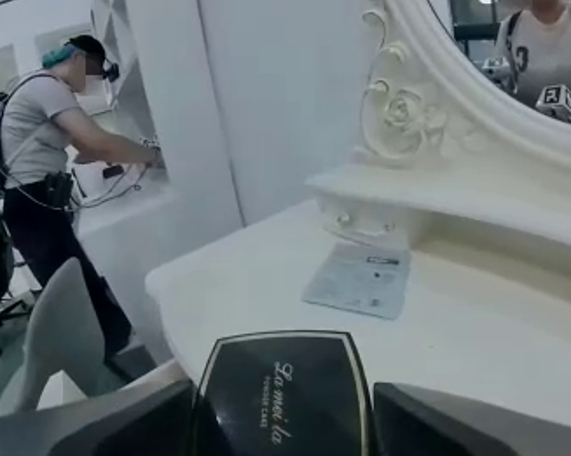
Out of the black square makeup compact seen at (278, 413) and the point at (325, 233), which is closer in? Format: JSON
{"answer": "black square makeup compact seen at (278, 413)"}
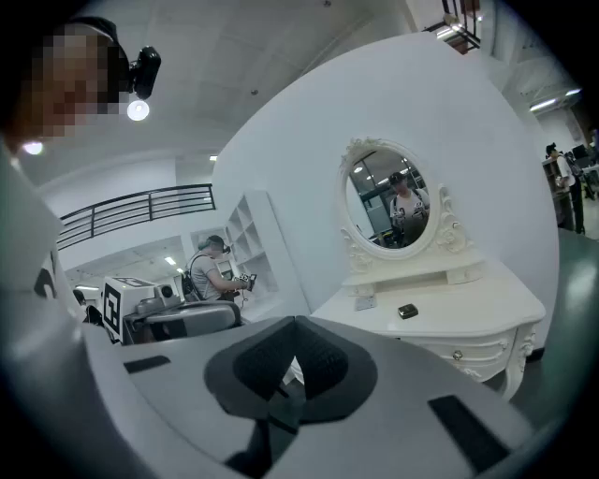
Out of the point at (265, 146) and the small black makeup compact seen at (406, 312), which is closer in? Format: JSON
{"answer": "small black makeup compact seen at (406, 312)"}
